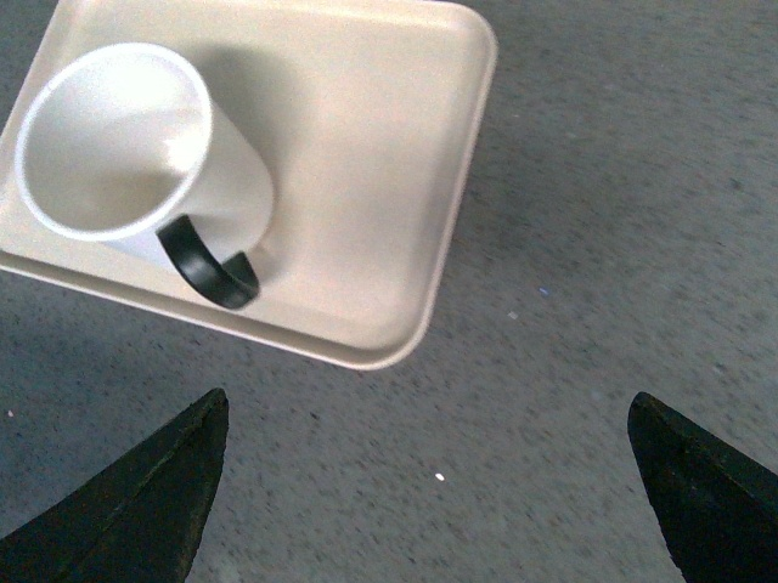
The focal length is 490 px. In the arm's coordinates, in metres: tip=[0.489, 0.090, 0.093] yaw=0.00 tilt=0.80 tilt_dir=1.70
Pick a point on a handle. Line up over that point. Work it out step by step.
Handle: pixel (227, 284)
Where the gripper would land: (441, 419)
Gap right in the picture ≈ -0.080 m
Gap up in the picture ≈ 0.049 m
Picture right, in the arm's axes = (cos(yaw), sin(yaw)) = (cos(0.00), sin(0.00)) = (1.000, 0.000)
Picture up, in the arm's axes = (-sin(yaw), cos(yaw)) = (0.000, 1.000)
Move = gap right * picture right + gap up * picture up = -0.080 * (1.000, 0.000) + 0.049 * (0.000, 1.000) = (-0.080, 0.049) m
New position = tip + move = (0.489, 0.090) + (-0.080, 0.049) = (0.409, 0.139) m
Length of the move = sqrt((-0.080)^2 + 0.049^2) = 0.094 m
Already lined up (within 0.02 m)? 0.094 >= 0.02, so no
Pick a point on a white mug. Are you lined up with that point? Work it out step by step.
White mug: pixel (187, 205)
Where the gripper would land: (441, 419)
Gap right in the picture ≈ -0.097 m
Gap up in the picture ≈ 0.080 m
Picture right, in the arm's axes = (cos(yaw), sin(yaw)) = (cos(0.00), sin(0.00)) = (1.000, 0.000)
Picture up, in the arm's axes = (-sin(yaw), cos(yaw)) = (0.000, 1.000)
Move = gap right * picture right + gap up * picture up = -0.097 * (1.000, 0.000) + 0.080 * (0.000, 1.000) = (-0.097, 0.080) m
New position = tip + move = (0.489, 0.090) + (-0.097, 0.080) = (0.392, 0.170) m
Length of the move = sqrt((-0.097)^2 + 0.080^2) = 0.126 m
Lined up (within 0.02 m)? 0.126 >= 0.02, so no
